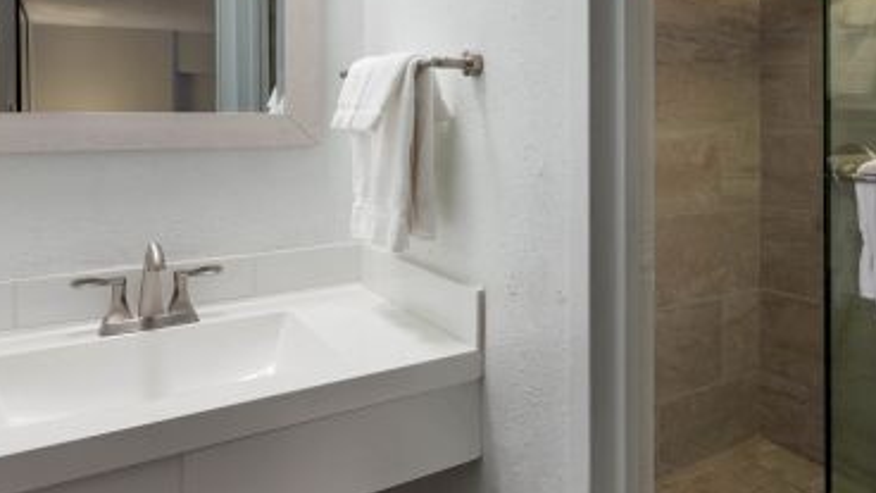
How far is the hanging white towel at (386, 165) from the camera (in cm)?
121.3
